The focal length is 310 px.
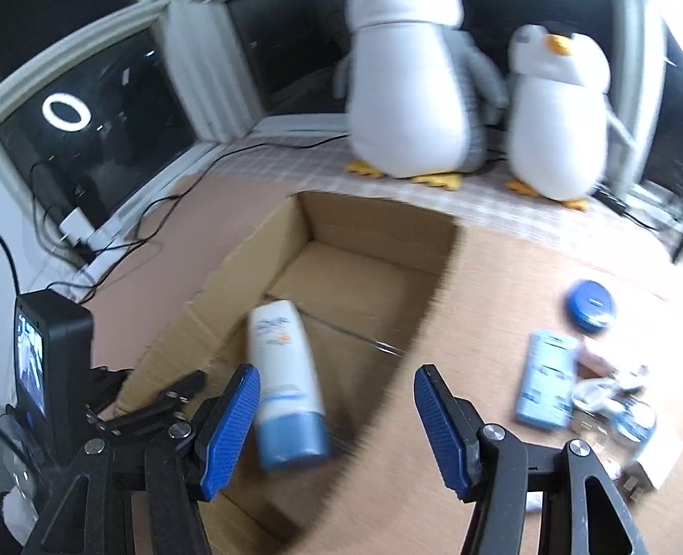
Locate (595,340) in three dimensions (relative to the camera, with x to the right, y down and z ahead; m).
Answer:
(0.212, 0.049, 0.191)

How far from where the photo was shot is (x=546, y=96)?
22.3 cm

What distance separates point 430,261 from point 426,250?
0.01 meters

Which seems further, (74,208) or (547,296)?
(74,208)

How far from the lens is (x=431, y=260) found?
0.26m

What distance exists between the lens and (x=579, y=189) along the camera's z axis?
26.6 centimetres

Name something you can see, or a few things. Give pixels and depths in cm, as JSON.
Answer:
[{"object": "case", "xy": [545, 380], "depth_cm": 18.0}]

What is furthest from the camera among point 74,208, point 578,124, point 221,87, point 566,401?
point 221,87

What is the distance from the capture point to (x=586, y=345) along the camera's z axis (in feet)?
0.57

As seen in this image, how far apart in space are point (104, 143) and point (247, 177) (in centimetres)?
30.7

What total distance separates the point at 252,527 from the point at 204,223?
37.9cm

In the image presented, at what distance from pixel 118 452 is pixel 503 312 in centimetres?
26.1

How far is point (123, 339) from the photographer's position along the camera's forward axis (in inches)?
11.86

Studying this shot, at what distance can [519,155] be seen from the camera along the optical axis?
291 mm

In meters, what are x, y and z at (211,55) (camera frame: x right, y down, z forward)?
(-0.250, -0.438, 0.456)

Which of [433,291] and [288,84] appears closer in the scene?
[433,291]

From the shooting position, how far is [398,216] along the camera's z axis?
0.813 feet

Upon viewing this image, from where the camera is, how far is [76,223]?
35.9 centimetres
